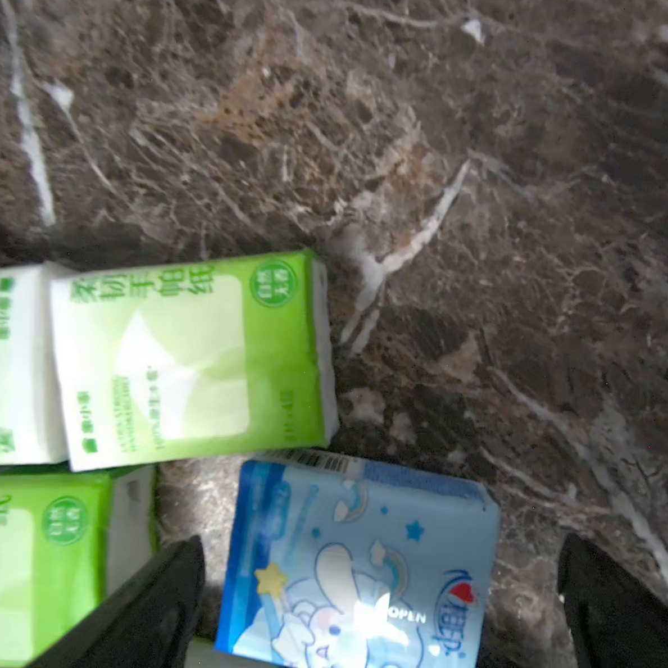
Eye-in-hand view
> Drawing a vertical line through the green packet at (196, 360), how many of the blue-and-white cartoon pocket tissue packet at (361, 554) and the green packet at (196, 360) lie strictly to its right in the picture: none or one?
one
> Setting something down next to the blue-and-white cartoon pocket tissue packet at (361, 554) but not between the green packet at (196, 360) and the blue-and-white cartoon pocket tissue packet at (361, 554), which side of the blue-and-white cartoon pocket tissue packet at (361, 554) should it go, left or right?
right
